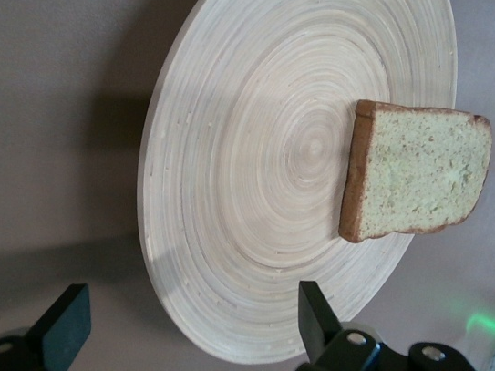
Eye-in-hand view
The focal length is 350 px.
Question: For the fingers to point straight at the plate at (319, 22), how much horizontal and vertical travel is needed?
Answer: Right 7.6 cm and up 14.2 cm

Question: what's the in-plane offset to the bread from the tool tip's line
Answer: Right 17.6 cm and up 4.7 cm

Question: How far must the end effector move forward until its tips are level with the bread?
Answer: 13.1 cm

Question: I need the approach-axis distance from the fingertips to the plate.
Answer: 7.5 cm

